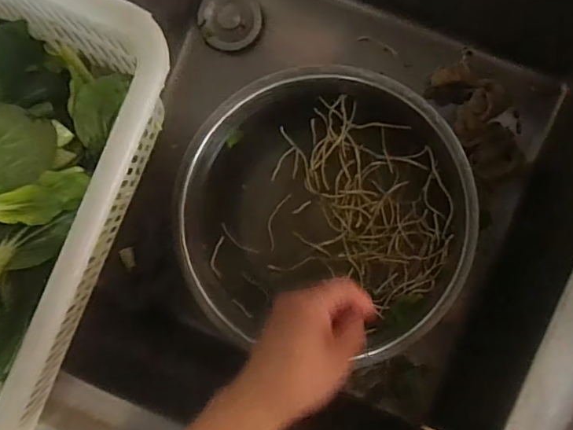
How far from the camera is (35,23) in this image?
1.356 ft

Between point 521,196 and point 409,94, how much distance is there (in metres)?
0.21

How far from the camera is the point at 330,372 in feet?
1.19

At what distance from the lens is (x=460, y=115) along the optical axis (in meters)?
0.62

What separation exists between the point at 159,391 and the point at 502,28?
1.889 ft

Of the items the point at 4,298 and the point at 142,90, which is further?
the point at 4,298

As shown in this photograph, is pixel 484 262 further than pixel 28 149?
Yes

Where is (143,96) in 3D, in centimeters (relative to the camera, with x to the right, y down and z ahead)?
(-8.9, -7.5, 33.0)

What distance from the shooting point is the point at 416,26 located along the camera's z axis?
26.31 inches

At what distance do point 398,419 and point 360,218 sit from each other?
27.9 cm

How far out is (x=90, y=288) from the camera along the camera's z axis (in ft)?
1.44

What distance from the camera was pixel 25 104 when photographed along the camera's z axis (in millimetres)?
407

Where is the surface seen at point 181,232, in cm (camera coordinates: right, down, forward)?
(-11.5, 1.9, 57.5)

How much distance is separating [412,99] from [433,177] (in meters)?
0.09

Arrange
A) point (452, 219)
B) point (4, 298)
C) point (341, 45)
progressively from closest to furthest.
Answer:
1. point (4, 298)
2. point (452, 219)
3. point (341, 45)

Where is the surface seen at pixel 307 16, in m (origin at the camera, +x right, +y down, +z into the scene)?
(0.031, -0.275, 0.701)

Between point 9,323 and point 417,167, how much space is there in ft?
1.40

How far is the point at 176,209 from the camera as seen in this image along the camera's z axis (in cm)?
58.1

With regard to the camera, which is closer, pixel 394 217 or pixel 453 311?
pixel 394 217

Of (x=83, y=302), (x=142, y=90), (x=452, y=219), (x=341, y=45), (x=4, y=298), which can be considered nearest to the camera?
(x=142, y=90)

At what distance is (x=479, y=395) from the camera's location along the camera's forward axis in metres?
0.61

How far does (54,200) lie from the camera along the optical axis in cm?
37.7

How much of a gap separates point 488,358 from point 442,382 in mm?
71
